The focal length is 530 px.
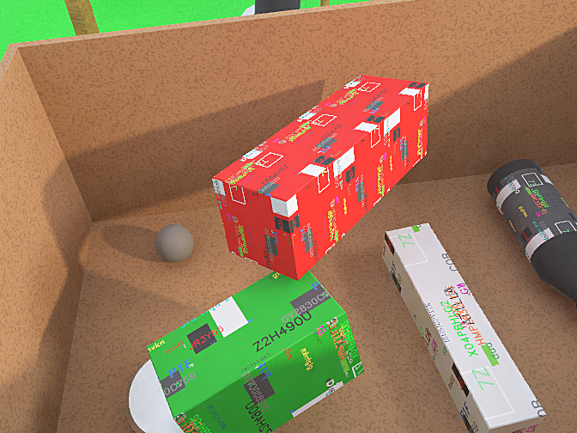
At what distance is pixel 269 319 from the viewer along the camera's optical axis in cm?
35.3

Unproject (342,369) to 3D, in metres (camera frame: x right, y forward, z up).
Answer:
(0.037, 0.372, -0.107)

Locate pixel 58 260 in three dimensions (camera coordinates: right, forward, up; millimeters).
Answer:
(-212, 477, -41)

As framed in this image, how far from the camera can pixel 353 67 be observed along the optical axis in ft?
1.651

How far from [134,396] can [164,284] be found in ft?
0.460

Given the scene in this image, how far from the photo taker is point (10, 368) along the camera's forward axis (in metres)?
0.362

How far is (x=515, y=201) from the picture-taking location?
0.534 metres

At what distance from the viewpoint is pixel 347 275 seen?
53.2 centimetres

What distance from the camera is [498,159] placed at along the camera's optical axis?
61.5 cm

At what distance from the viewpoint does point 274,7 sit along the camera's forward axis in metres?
0.639

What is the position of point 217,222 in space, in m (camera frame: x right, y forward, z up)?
(-0.079, 0.589, -0.007)

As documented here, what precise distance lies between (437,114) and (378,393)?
0.287m

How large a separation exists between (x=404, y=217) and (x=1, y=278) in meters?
0.399

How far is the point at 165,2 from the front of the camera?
2.622 meters

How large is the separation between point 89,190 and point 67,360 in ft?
0.607

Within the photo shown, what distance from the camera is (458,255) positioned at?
0.545m

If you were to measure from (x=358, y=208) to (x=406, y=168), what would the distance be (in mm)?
78

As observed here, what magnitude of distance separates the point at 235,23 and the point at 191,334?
266 millimetres
